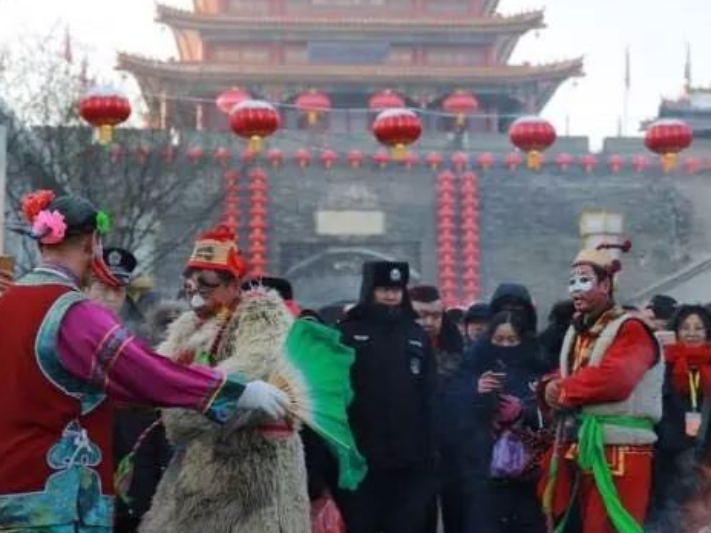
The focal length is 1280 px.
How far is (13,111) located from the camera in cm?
1820

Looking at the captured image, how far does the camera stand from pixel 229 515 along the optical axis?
13.8 feet

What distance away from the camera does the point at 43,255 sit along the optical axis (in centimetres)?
379

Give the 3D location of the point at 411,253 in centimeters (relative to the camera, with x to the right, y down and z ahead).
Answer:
(134, -31, 3052)

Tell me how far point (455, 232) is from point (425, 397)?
25.2m

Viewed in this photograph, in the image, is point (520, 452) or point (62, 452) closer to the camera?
point (62, 452)

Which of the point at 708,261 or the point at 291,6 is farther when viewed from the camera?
the point at 291,6

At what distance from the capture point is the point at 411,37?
34.4 metres

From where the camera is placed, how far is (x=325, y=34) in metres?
34.1

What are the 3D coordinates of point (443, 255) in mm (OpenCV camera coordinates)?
(2110, -276, 30488)

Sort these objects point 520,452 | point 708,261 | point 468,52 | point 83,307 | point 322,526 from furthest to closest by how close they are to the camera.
point 468,52, point 708,261, point 520,452, point 322,526, point 83,307

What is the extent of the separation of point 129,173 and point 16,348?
15.9 metres

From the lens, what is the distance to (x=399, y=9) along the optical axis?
3536cm

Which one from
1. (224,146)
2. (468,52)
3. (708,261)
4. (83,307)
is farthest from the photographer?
(468,52)

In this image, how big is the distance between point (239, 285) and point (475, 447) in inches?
69.7

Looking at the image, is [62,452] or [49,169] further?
[49,169]

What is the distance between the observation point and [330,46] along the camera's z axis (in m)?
34.2

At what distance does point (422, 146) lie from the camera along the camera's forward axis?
103ft

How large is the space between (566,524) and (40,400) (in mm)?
2409

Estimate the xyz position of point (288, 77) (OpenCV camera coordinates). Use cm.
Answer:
(-173, -493, 3318)

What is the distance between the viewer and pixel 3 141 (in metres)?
12.3

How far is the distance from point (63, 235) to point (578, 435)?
91.4 inches

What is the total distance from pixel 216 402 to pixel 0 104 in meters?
15.5
